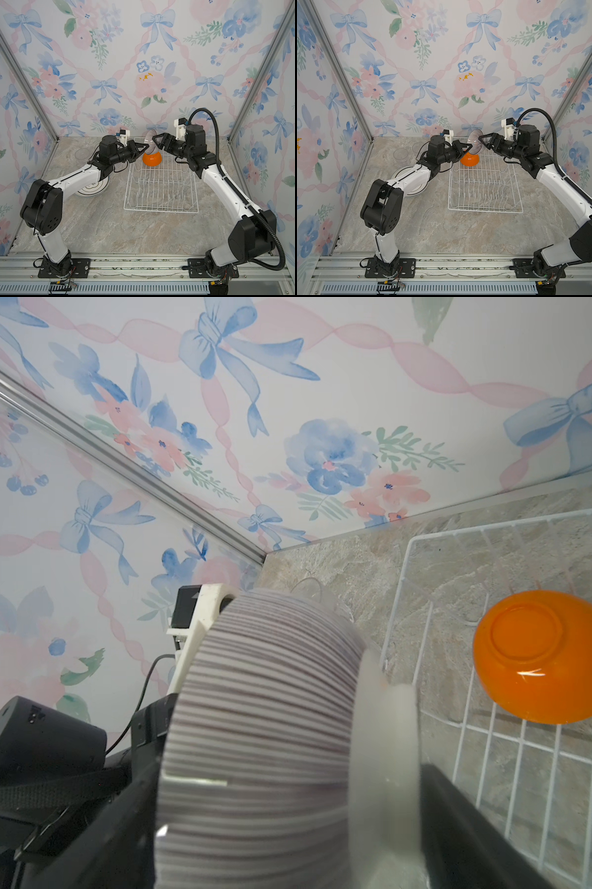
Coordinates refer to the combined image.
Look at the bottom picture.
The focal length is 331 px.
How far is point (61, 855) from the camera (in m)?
0.064
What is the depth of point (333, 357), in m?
0.379
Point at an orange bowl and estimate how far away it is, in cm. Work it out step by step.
Pixel: (549, 656)
Endpoints: (530, 721), (571, 595)
Size in the image = sqrt((571 - 530)^2 + (721 - 595)^2) = 133 px
Actual size ≈ 10.7 cm
Distance = focal length * actual size / size in the image = 331 * 10.7 / 133 = 26.6 cm
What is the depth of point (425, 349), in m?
0.340
